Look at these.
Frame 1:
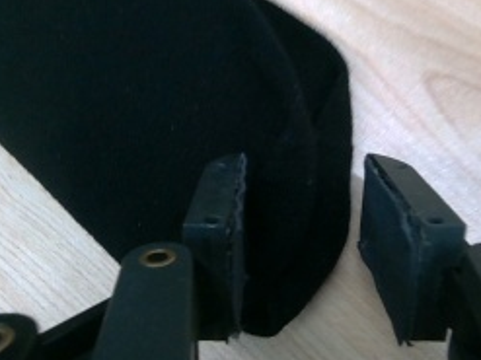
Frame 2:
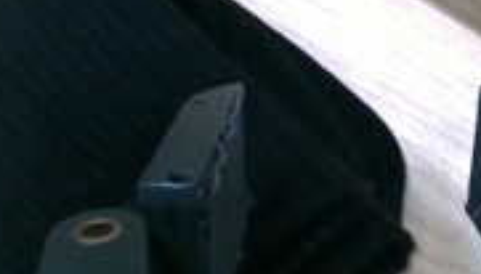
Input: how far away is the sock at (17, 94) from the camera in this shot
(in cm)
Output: 10.8 cm.
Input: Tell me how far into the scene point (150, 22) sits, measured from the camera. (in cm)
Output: 10.9 cm.
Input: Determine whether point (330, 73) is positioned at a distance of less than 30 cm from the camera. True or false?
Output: True.
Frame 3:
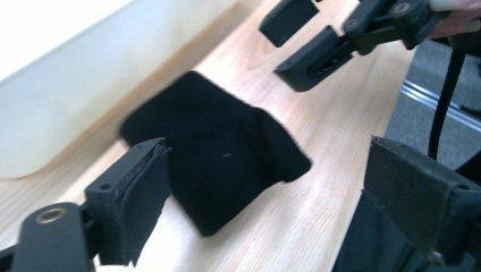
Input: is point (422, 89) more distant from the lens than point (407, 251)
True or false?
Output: True.
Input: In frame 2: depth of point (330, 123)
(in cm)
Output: 11.4 cm.
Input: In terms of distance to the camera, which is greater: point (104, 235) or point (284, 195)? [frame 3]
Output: Point (284, 195).
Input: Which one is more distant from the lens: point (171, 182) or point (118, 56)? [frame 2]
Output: Point (118, 56).
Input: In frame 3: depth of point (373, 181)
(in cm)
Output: 8.9 cm.
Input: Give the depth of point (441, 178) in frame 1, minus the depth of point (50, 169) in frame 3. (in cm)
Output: -5.4 cm.
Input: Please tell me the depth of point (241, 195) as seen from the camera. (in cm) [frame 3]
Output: 15.7 cm.
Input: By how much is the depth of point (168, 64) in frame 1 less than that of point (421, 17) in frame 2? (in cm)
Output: 3.1 cm.
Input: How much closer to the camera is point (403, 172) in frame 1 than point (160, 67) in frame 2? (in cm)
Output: 2.2 cm.
